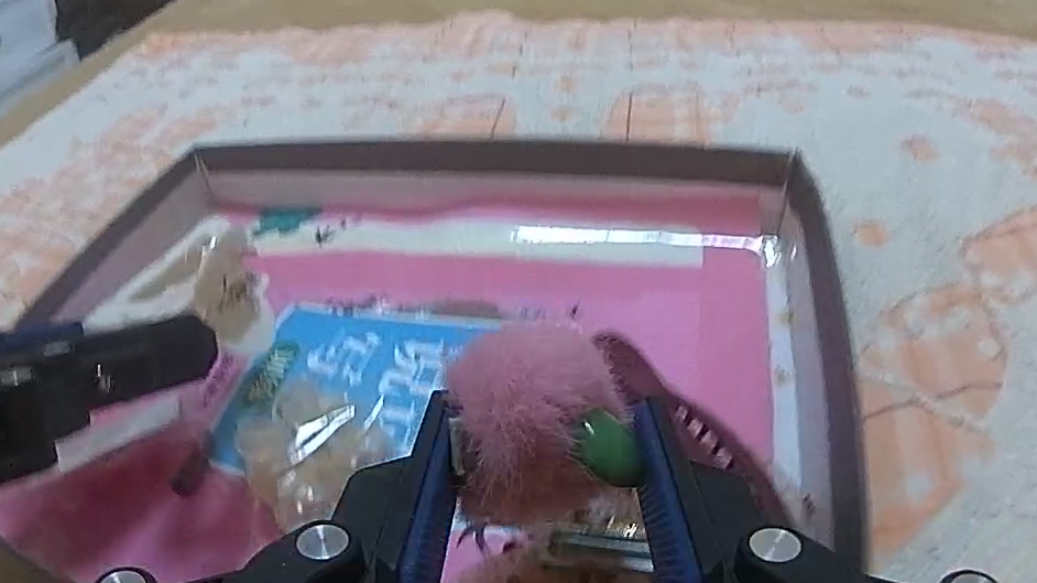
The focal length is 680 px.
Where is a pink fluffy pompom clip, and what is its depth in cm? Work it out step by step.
Position in the image: (520, 386)
Endpoints: (526, 323), (552, 520)
Size in pixels = sqrt((552 - 526)**2 + (520 - 323)**2) = 199 px
Physical size ~ 3.4 cm
Distance = focal length * physical size / size in pixels = 680 * 3.4 / 199 = 11.6 cm
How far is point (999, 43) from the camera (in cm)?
46.5
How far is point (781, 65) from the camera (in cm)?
41.8
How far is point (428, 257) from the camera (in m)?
0.29
